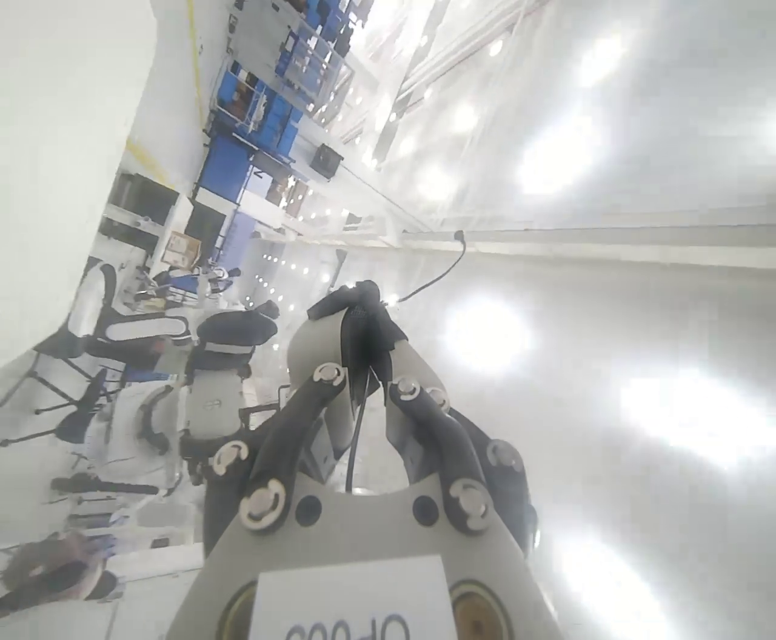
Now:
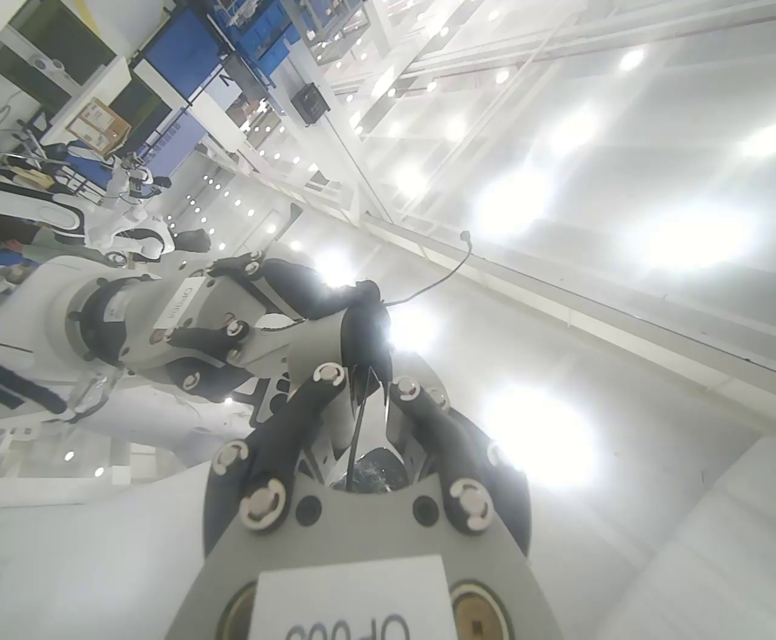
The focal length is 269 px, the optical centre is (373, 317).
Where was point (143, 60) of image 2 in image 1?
[200, 188]
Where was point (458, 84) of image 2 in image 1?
[452, 78]
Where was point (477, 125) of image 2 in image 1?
[486, 104]
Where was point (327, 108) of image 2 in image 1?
[341, 158]
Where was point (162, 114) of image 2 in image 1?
[221, 222]
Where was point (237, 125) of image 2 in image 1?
[277, 204]
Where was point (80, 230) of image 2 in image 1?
[187, 332]
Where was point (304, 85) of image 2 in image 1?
[316, 149]
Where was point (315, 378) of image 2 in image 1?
on the gripper
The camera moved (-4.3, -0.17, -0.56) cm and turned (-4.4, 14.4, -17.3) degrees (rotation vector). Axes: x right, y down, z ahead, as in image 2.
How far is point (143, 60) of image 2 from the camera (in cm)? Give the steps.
Match in image 1: (200, 188)
Lens distortion: small
Without the rotation = (200, 188) rotated by (4.4, -14.4, 17.3) degrees = (139, 59)
Disparity in x = 139 - 143 = -4 px, too small to triangulate
Depth: about 382.9 cm
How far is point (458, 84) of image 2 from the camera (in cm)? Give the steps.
Match in image 1: (452, 78)
Lens distortion: small
Without the rotation = (452, 78) rotated by (4.4, -14.4, 17.3) degrees = (455, 84)
Disparity in x = 455 - 458 = -3 px, too small to triangulate
Depth: about 532.9 cm
